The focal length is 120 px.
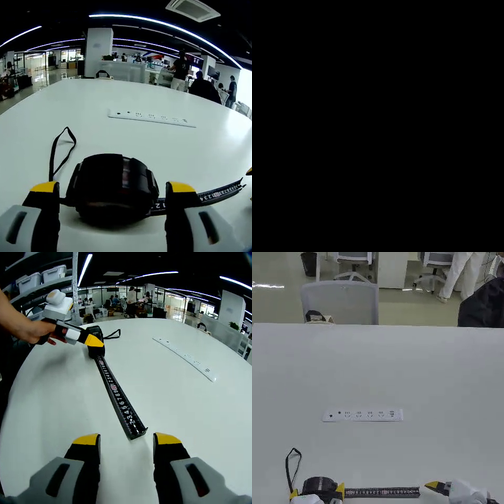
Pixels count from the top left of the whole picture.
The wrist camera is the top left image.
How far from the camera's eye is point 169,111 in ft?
1.419

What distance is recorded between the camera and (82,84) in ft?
2.131

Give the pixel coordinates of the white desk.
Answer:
[128,138]

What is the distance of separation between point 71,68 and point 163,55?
15.682 feet

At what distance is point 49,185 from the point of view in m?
0.077

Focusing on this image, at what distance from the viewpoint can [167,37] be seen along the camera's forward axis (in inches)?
159.04

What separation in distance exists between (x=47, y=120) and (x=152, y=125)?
296 mm

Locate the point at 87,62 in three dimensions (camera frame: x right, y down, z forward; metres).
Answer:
(-1.658, -2.810, 4.439)

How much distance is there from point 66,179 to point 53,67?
20.995ft

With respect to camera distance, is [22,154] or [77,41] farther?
[77,41]

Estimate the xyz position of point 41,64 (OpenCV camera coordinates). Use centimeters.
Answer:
(-411.3, -308.4, 407.5)

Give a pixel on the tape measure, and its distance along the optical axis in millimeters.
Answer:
(114, 187), 69 millimeters

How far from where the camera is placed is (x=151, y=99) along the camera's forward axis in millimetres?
522

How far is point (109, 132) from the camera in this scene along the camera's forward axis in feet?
0.863

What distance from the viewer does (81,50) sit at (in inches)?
175.84

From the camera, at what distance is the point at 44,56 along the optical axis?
4.063m

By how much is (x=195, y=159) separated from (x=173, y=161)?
0.063 metres

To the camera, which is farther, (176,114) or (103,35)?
(103,35)

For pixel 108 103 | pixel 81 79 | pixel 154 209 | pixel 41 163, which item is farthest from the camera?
pixel 81 79
